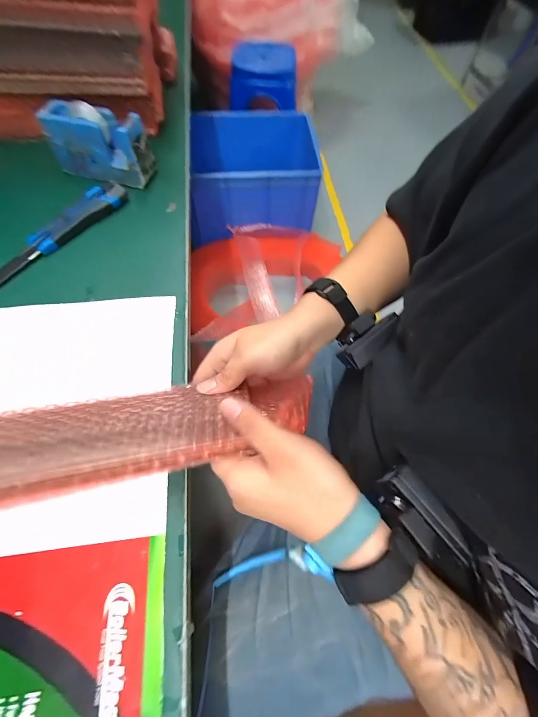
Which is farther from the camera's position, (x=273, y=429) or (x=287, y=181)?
(x=287, y=181)

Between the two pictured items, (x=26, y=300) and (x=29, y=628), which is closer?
(x=29, y=628)

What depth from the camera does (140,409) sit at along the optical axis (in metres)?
0.280

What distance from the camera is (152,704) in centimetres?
21.8

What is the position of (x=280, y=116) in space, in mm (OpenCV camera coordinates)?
(47, -976, 1269)

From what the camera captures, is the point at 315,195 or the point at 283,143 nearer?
the point at 315,195

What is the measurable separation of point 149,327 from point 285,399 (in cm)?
19.6

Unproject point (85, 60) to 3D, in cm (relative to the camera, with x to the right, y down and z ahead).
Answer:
(-25.4, -41.2, 43.4)

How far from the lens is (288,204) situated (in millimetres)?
1163

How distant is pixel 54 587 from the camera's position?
0.806ft

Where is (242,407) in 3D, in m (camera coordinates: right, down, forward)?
(-0.020, 0.036, 0.234)

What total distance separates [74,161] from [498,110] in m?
0.508

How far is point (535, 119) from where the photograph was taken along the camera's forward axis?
18.2 centimetres

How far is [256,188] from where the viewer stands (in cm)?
109.3

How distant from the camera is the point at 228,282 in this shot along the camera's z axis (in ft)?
4.175

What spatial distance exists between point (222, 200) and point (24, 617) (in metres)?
1.163

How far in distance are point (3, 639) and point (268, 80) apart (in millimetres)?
1642

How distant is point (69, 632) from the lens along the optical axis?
234 mm

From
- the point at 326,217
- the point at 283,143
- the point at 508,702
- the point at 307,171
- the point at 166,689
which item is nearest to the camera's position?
the point at 508,702

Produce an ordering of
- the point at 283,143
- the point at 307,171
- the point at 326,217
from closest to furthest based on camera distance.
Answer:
the point at 307,171 < the point at 326,217 < the point at 283,143

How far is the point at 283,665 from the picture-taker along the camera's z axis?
1.118ft

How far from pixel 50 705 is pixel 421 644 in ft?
0.836

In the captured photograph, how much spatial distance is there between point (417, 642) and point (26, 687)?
0.270m
